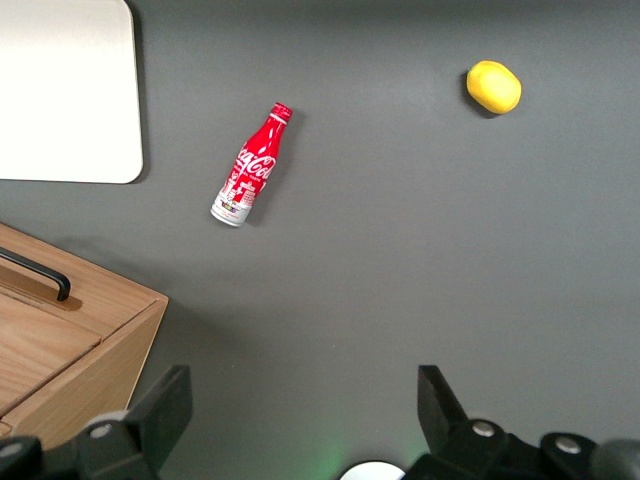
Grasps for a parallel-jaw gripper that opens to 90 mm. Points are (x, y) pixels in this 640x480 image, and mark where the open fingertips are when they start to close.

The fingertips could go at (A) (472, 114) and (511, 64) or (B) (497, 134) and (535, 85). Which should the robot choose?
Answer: A

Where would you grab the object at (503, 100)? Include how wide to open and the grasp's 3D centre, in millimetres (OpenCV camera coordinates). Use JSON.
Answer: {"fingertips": [[460, 100], [521, 77]], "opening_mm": 90, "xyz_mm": [235, -215, 544]}

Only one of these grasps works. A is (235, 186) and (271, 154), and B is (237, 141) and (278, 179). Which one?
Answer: B

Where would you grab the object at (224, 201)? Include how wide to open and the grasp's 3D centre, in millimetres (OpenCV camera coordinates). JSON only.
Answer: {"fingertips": [[234, 152], [276, 177]], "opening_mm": 71, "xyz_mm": [-101, -111, 568]}

